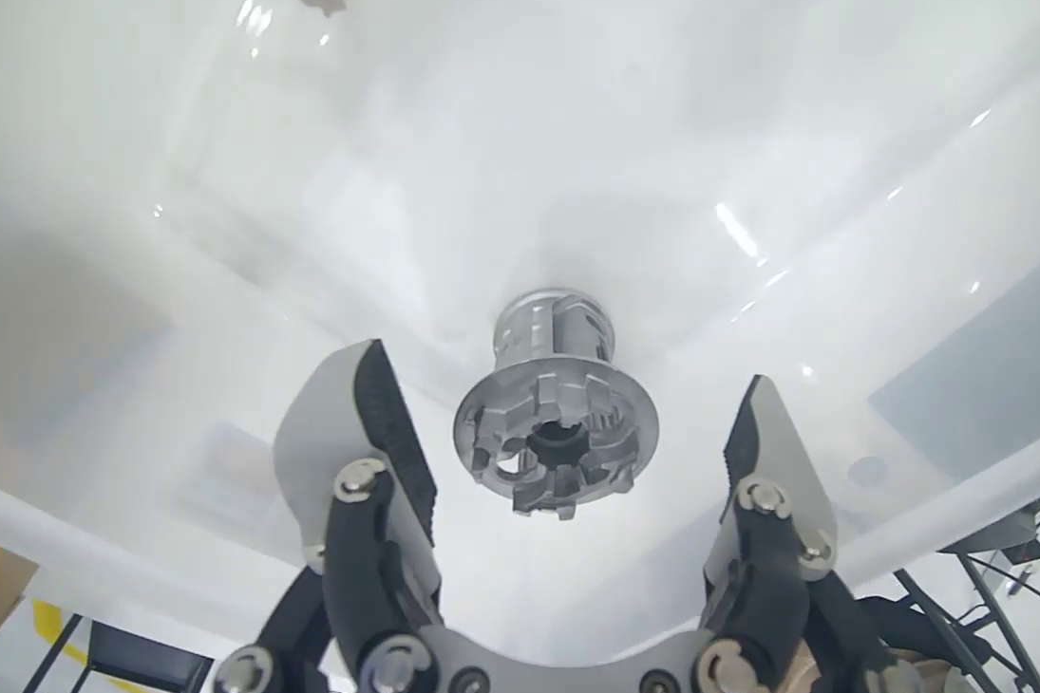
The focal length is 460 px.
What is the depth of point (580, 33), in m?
0.11
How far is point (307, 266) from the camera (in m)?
0.14
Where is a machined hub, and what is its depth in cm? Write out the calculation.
Location: (556, 430)
Edge pixels: (459, 452), (620, 370)
Apparent size = sqrt((620 - 459)**2 + (452 - 370)**2) = 181 px
Physical size ~ 4.4 cm
Depth = focal length * physical size / apparent size = 460 * 4.4 / 181 = 11.2 cm
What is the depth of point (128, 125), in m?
0.12
